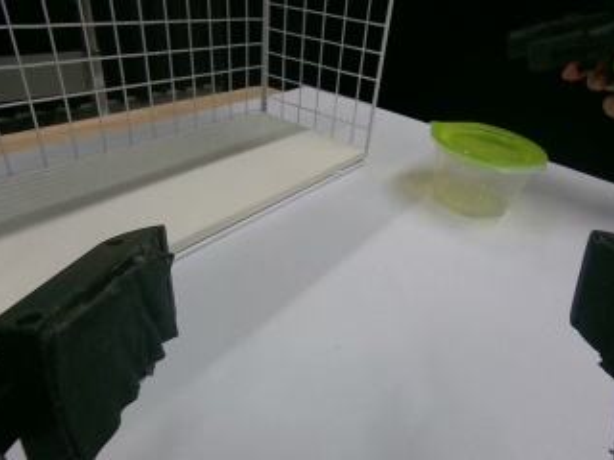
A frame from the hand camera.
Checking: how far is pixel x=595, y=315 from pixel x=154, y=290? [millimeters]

89 millimeters.

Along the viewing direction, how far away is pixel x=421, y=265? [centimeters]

31 centimeters.

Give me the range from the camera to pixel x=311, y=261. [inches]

12 inches.

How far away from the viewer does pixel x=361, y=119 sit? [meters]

0.57 meters.

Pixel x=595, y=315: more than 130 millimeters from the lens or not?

No.

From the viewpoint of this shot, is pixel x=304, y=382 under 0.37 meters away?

Yes.

